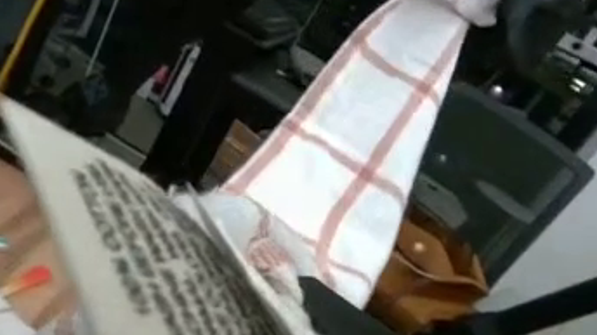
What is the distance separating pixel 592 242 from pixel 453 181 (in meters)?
1.948

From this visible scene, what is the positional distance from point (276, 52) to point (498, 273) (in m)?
0.856

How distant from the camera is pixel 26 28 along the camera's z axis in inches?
41.75

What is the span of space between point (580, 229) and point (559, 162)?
194.6 centimetres

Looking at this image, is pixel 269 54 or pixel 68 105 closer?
pixel 68 105

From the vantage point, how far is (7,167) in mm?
755

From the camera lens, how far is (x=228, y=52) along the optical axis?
1103 mm

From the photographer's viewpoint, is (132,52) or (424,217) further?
(424,217)

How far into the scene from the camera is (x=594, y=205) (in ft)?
10.459

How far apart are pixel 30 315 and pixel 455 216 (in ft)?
4.196

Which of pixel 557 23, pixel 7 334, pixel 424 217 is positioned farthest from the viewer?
pixel 424 217

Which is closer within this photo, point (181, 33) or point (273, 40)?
point (181, 33)

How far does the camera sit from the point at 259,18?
43.00 inches

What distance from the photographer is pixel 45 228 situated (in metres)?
0.691

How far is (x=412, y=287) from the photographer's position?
54.12 inches

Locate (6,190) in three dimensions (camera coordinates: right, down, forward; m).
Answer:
(-0.392, 0.029, 0.709)

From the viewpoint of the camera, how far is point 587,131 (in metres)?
3.267

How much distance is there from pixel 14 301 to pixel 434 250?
3.708 ft

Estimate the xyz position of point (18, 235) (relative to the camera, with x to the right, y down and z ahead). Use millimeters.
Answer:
(-343, 82, 645)

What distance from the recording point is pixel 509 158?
5.121 feet

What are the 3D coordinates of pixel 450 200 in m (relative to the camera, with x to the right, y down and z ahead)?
(0.415, 0.095, 1.628)

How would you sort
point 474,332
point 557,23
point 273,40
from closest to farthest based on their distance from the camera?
point 557,23, point 474,332, point 273,40

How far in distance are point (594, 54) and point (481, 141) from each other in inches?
48.23
